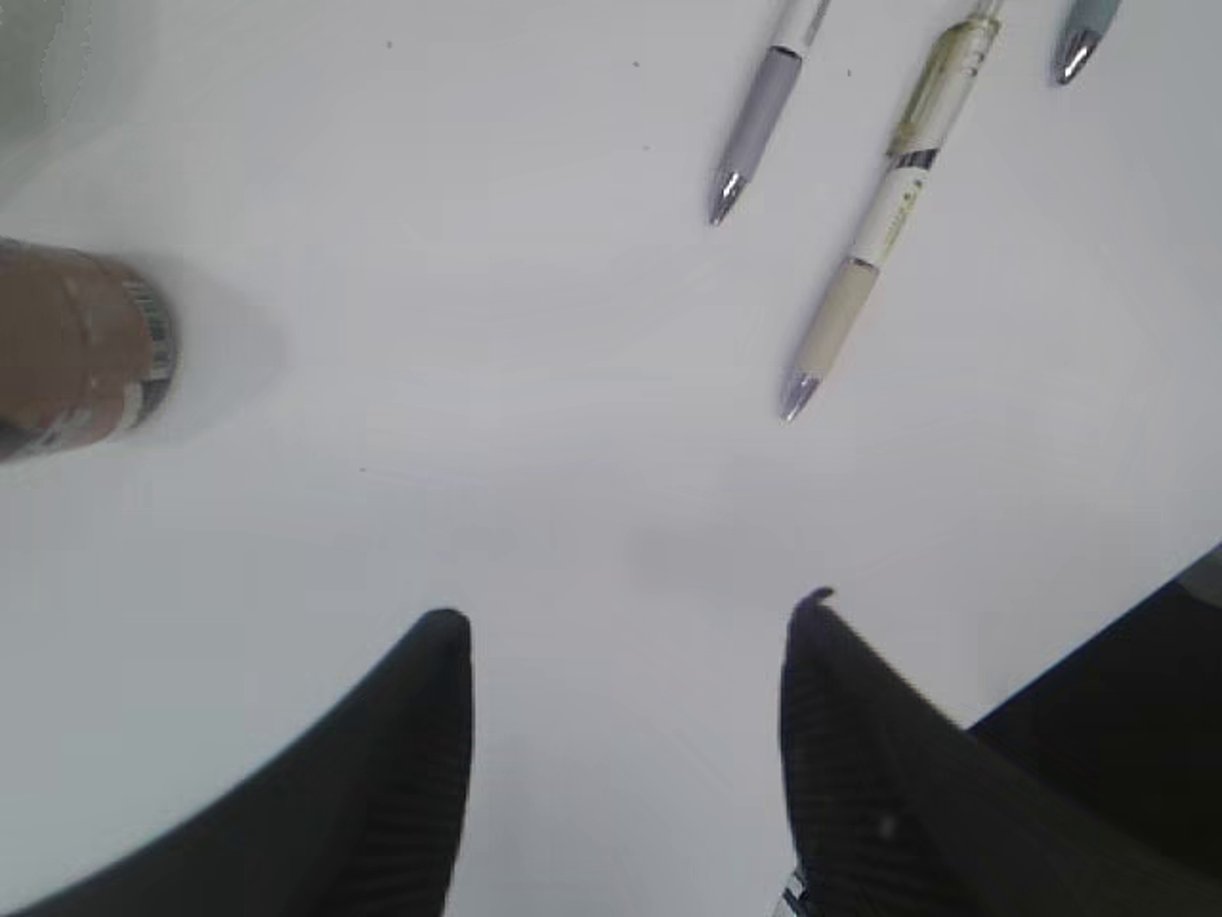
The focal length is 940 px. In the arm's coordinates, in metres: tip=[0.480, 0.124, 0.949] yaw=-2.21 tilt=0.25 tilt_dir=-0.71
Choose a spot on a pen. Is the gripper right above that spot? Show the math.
Pen: pixel (957, 58)
Spot straight below the gripper: (612, 454)
Error right in the picture ≈ 0.106 m
Error up in the picture ≈ 0.125 m
Picture right, in the arm's axes = (cos(yaw), sin(yaw)) = (cos(-2.21), sin(-2.21)) = (-0.597, -0.803)
Picture up, in the arm's axes = (-sin(yaw), cos(yaw)) = (0.803, -0.597)
Move = error right · picture right + error up · picture up = 0.106 · (-0.597, -0.803) + 0.125 · (0.803, -0.597) = (0.037, -0.160) m
New position = tip + move = (0.480, 0.124) + (0.037, -0.160) = (0.517, -0.036) m
Length of the move = √(0.037² + (-0.160)²) = 0.164 m
Lined up (within 0.02 m)? 0.164 ≥ 0.02, so no
